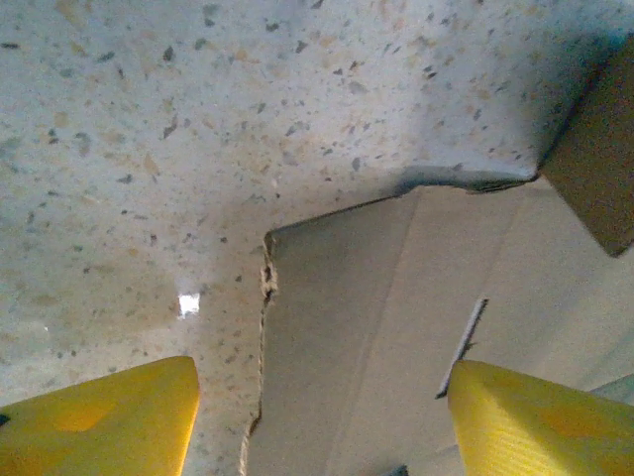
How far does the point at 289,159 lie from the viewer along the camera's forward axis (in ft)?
0.302

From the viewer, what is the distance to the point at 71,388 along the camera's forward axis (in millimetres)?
73

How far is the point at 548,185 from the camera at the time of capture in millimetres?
140

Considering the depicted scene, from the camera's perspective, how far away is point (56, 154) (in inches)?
2.82

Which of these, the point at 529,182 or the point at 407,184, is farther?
the point at 529,182

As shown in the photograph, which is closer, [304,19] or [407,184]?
[304,19]

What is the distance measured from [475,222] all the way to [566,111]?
0.149ft

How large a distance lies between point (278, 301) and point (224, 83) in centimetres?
6.1

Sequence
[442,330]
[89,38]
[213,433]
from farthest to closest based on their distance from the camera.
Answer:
[442,330] > [213,433] > [89,38]

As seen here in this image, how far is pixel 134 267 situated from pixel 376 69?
7.3 centimetres

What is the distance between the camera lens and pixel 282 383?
13.0 cm

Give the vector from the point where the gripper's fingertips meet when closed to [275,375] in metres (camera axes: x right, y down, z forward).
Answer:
(-0.015, 0.011, 0.034)

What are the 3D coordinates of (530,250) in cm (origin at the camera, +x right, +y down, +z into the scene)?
(8.7, 0.5, 15.6)

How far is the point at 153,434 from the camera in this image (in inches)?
2.81

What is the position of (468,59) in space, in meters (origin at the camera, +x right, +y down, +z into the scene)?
(0.039, -0.046, 0.099)

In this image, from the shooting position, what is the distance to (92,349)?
9.4 centimetres

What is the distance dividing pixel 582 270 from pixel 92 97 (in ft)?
0.681

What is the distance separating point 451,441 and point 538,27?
208 millimetres

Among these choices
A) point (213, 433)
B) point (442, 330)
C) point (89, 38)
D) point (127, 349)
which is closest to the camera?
point (89, 38)

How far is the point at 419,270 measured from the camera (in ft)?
0.433

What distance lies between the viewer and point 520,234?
147mm

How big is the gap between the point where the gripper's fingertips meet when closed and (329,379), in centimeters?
5.0

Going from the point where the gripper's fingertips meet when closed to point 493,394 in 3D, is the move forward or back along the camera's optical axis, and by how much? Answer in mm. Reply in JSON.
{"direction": "back", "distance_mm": 22}

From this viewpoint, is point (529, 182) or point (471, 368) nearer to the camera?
point (471, 368)

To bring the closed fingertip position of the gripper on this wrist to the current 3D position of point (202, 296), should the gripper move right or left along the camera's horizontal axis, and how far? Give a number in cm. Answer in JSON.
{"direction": "left", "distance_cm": 3.1}

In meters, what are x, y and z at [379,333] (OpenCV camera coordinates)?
(0.023, 0.035, 0.140)

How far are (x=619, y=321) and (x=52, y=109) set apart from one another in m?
0.300
